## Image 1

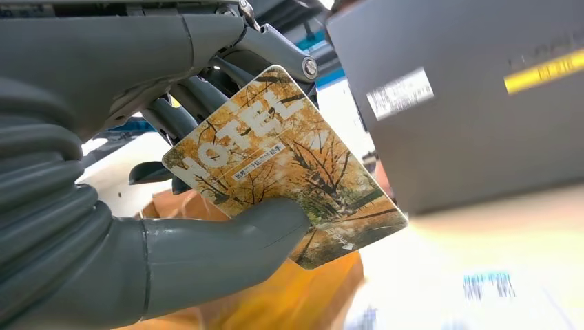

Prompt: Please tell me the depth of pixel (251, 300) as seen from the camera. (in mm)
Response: 139

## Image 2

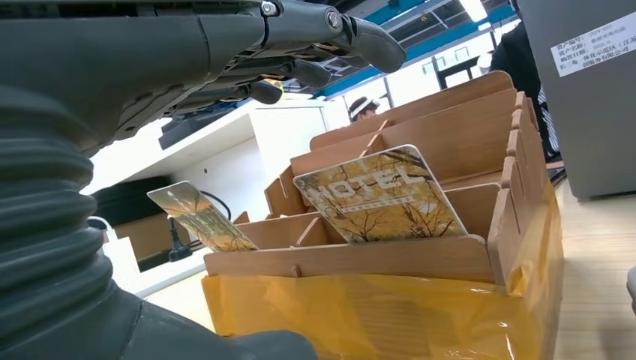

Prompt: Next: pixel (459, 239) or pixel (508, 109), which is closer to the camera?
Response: pixel (459, 239)

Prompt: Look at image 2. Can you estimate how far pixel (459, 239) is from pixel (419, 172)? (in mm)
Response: 31

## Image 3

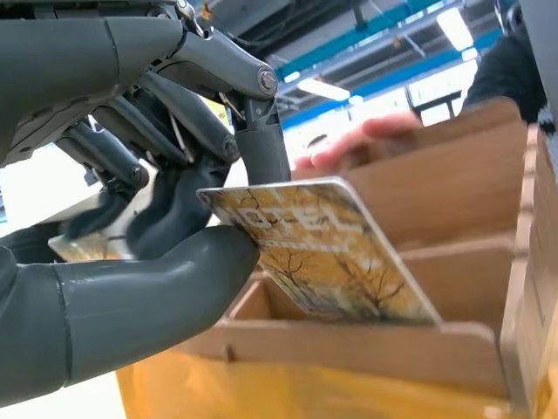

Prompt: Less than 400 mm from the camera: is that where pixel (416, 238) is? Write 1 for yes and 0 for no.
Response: 1

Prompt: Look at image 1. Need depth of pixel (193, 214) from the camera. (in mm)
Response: 237

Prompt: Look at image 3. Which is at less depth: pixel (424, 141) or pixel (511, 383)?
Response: pixel (511, 383)

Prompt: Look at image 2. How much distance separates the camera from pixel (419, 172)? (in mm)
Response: 103

